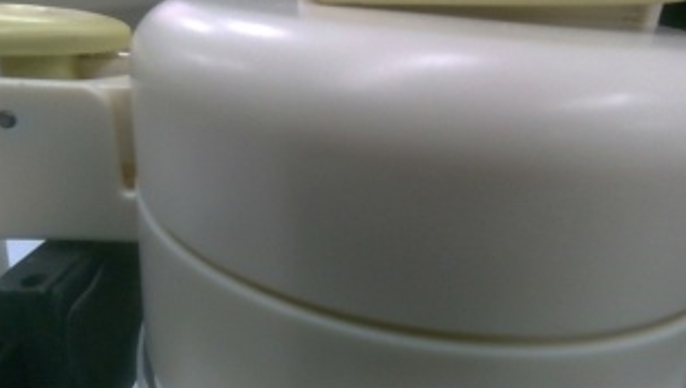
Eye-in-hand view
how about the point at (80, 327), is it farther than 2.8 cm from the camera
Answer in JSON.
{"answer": true}

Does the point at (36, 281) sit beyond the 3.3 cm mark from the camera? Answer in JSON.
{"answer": true}

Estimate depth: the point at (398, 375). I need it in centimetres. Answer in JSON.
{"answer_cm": 4.9}

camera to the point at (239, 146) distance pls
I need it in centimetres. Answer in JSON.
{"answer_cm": 4.4}

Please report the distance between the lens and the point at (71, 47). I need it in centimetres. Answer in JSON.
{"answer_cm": 6.2}

